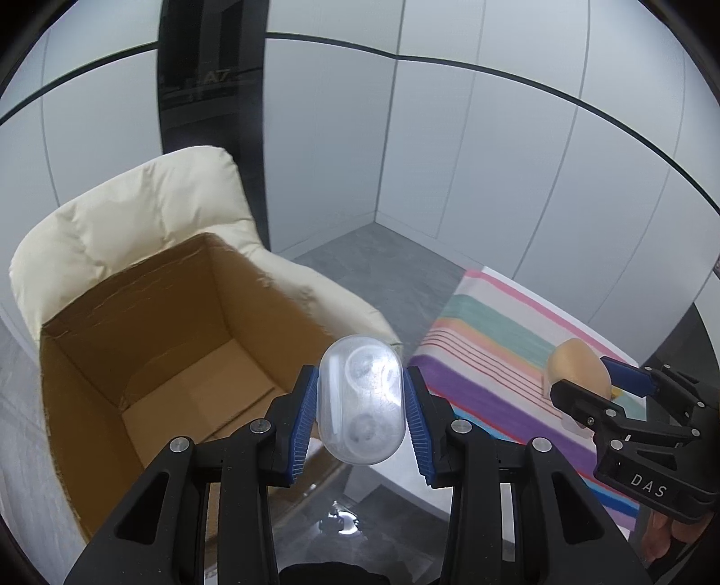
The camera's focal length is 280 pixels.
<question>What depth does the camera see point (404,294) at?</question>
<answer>120.7 cm or so.</answer>
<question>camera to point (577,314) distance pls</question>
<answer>103.2 cm.</answer>
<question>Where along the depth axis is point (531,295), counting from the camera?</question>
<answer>Point (531,295) sits about 57.0 cm away.</answer>
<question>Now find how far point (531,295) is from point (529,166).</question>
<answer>That's roughly 71.9 cm.</answer>
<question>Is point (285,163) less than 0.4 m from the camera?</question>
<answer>no</answer>
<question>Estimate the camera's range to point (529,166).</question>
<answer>About 89.6 cm.</answer>
